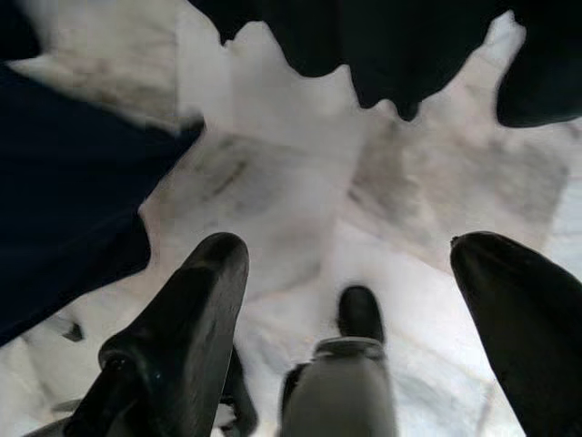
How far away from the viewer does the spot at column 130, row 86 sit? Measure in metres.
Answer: Roughly 0.765 metres.
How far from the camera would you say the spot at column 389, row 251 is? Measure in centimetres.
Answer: Roughly 59.7 centimetres.
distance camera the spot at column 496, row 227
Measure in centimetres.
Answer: Roughly 56.7 centimetres.
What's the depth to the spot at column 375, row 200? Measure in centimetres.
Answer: Roughly 60.3 centimetres.
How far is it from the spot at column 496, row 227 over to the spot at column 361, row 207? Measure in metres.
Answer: Roughly 0.211 metres.
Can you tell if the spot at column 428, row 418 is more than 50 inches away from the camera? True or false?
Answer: False.
